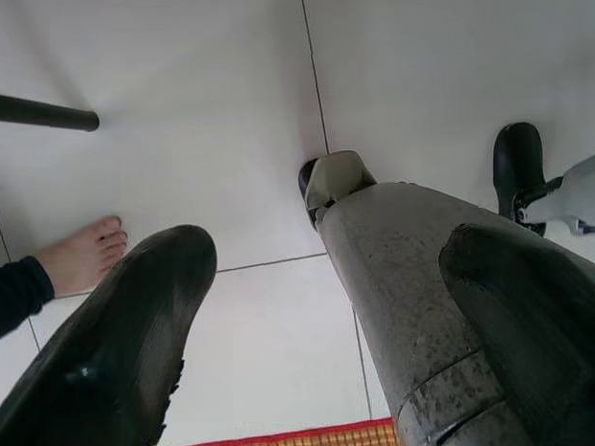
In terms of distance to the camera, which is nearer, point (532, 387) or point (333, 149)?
point (532, 387)

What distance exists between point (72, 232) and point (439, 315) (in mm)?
673

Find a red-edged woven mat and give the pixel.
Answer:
[304, 441]

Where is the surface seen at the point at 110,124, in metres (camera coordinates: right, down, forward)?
(-0.288, -0.151, 0.595)

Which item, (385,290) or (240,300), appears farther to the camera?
(240,300)

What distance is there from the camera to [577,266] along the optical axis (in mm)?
69

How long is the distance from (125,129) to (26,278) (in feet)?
0.834

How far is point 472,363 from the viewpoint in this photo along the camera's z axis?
0.316ft

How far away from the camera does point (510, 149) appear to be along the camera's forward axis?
579 millimetres

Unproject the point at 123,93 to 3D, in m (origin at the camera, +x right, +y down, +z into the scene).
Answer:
(-0.262, -0.195, 0.582)

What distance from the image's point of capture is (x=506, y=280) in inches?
2.97

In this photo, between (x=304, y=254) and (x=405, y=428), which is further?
(x=304, y=254)

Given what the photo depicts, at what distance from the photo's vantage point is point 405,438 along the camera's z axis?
0.102 m

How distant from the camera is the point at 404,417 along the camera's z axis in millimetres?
102

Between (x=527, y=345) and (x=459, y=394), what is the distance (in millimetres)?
31

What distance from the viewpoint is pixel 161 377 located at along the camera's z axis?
70mm

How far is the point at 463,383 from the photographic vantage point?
95 mm

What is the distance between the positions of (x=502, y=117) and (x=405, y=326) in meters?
0.570
